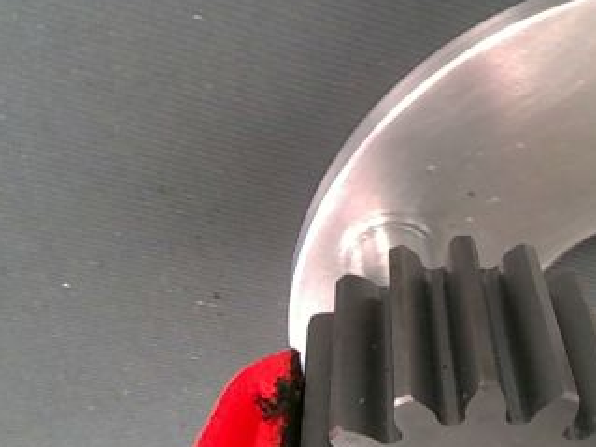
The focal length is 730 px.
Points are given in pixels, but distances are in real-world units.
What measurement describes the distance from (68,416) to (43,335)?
0.022 metres

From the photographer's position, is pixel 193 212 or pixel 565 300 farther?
pixel 193 212

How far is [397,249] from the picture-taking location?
3.72 inches

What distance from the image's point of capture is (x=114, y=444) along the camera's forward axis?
164 mm

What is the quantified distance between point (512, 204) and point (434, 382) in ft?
0.183

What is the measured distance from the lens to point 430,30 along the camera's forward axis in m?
0.115

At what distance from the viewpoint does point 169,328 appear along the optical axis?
5.80 inches

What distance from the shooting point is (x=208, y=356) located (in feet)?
0.495

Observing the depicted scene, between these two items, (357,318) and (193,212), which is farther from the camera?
(193,212)

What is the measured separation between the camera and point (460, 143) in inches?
4.69

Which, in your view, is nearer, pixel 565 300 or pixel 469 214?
pixel 565 300

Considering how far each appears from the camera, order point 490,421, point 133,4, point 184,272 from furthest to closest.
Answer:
point 184,272 > point 133,4 > point 490,421

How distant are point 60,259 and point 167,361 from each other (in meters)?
0.030

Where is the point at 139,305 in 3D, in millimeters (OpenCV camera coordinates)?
(-30, 16, 144)

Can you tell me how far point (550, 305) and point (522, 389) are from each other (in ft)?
0.035

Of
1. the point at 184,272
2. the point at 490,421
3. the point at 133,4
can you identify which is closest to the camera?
the point at 490,421

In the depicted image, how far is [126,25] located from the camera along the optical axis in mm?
116

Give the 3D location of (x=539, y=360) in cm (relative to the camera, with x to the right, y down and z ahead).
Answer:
(2.6, 1.5, 7.7)

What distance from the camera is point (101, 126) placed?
4.93 inches

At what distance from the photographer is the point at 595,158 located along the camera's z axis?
0.120 meters

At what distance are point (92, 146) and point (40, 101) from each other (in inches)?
0.42

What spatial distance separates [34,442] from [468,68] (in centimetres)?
12.0

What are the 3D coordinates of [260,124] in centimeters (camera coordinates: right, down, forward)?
(-0.6, -1.7, 12.4)
